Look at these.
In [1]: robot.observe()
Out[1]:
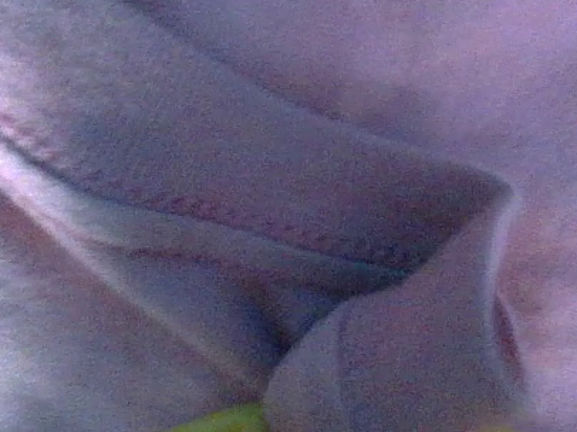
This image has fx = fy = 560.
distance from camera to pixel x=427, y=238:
84 mm.
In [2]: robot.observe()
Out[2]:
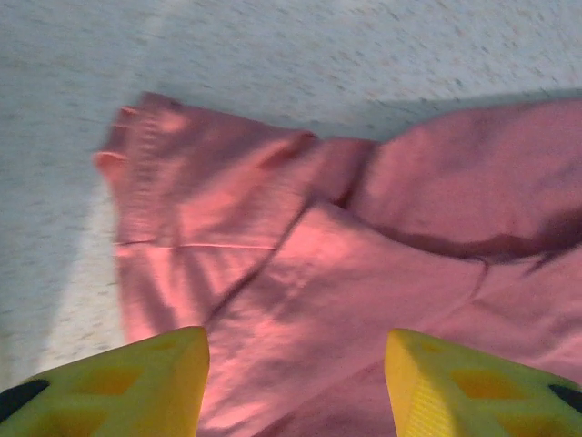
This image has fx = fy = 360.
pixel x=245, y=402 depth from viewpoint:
198 mm.
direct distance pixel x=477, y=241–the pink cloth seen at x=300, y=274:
105 mm.
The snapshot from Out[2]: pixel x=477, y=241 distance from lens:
205 mm.
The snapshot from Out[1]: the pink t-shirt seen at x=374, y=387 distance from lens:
68 mm.
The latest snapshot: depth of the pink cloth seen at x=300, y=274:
199 mm.
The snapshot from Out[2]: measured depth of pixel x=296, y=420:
208 mm.
